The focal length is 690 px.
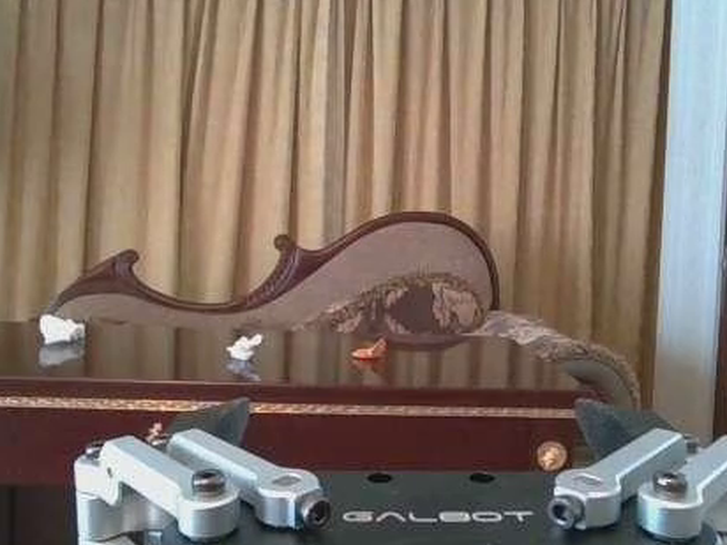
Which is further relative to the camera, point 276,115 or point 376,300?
point 276,115

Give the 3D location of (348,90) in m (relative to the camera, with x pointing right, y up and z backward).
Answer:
(-0.064, 0.829, -3.120)

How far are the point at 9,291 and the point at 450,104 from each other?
84.01 inches

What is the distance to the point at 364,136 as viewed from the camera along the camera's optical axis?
3.132m

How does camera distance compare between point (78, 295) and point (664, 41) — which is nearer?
point (78, 295)

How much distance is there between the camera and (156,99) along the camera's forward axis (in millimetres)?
3024

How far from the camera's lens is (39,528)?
1358 mm

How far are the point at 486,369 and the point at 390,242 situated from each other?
4.900 feet

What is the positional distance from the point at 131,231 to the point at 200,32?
36.68 inches

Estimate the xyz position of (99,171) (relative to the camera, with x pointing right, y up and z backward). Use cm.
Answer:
(-115.0, 44.3, -303.4)

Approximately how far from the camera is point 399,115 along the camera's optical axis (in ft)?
10.309

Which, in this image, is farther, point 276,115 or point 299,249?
point 276,115

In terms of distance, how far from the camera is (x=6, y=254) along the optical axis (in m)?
3.033

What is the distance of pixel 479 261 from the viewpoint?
2.604 meters

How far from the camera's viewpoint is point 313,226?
3071 mm

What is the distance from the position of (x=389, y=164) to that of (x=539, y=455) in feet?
7.446

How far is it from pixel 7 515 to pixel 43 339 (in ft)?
1.368

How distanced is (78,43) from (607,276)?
103.25 inches

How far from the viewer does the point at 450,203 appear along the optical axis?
3.177m

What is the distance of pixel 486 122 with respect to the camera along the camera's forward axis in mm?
3177

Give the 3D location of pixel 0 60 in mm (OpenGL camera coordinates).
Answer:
(-1551, 911, -2956)
